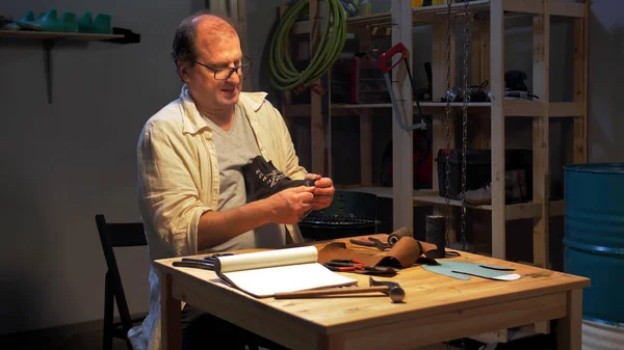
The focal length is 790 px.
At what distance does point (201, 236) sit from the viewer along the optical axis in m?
2.39

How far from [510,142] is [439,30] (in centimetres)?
76

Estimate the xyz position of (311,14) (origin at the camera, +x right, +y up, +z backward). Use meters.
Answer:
(0.00, 1.01, -4.97)

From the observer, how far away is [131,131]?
185 inches

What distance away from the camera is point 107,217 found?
15.2 feet

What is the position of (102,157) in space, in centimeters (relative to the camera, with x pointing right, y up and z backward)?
(-121, 10, -459)

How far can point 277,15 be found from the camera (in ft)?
17.5

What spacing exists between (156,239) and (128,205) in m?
2.26

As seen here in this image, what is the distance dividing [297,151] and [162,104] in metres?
1.06

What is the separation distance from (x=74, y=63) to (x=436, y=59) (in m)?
2.05

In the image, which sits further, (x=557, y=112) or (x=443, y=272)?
(x=557, y=112)

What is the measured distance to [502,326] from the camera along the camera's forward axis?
182cm

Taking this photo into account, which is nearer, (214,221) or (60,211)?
(214,221)

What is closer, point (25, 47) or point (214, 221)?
point (214, 221)

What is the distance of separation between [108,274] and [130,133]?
182cm

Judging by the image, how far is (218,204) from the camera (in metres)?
2.56

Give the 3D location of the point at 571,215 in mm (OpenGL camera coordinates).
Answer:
(1139, -178, -3479)

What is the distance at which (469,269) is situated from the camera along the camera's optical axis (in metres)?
2.04

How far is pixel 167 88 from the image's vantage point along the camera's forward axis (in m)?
4.81

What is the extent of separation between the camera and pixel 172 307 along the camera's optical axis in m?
2.20

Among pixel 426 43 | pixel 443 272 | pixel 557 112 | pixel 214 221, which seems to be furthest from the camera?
pixel 426 43

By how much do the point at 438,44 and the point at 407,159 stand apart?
733 millimetres

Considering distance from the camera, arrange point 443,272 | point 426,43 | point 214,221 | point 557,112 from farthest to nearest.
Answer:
point 426,43, point 557,112, point 214,221, point 443,272
